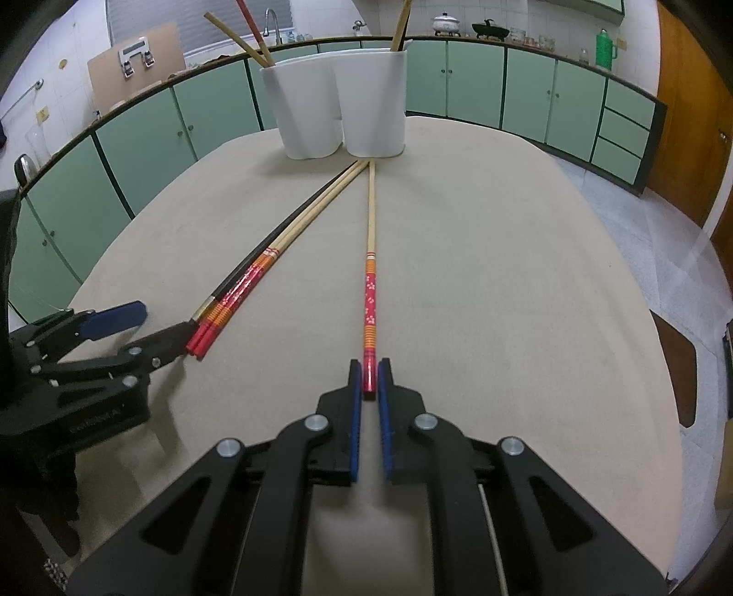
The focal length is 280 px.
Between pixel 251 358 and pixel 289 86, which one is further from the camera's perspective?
pixel 289 86

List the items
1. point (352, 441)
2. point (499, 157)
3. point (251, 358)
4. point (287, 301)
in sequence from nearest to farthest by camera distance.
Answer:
point (352, 441) → point (251, 358) → point (287, 301) → point (499, 157)

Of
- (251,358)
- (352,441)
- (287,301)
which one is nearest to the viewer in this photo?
(352,441)

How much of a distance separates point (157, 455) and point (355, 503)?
10.8 cm

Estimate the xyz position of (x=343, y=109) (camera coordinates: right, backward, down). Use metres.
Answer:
(-0.024, -0.240, -0.197)

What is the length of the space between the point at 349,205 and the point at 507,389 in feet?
0.58

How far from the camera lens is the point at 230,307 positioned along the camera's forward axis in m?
0.15

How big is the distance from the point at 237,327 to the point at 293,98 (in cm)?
23.7

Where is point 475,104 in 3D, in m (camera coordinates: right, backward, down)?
(0.825, -1.642, -1.492)

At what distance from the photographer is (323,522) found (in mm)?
86

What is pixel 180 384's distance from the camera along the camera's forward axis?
0.424 feet

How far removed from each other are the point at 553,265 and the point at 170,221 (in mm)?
367

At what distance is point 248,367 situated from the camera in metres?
0.13

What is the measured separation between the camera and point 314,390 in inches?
4.89

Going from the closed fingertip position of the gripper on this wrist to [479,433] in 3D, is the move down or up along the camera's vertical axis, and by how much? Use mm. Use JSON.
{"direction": "down", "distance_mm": 20}

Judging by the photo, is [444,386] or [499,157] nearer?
[444,386]

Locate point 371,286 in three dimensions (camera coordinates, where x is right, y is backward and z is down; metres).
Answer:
(0.002, -0.158, -0.008)

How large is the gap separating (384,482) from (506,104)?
2268mm

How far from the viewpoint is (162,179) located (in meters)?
1.04

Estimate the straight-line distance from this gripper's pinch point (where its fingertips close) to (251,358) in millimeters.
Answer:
63

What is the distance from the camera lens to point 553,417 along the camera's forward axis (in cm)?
10.1

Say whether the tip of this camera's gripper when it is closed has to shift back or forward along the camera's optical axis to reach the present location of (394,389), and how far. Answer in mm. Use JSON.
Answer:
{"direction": "back", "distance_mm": 31}

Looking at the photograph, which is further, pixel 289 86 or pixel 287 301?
pixel 289 86

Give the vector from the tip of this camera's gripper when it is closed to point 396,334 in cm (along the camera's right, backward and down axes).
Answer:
(1.3, -1.1, -1.9)

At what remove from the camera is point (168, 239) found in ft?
0.74

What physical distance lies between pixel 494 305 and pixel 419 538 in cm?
12.2

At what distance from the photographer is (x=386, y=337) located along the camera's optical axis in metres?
0.14
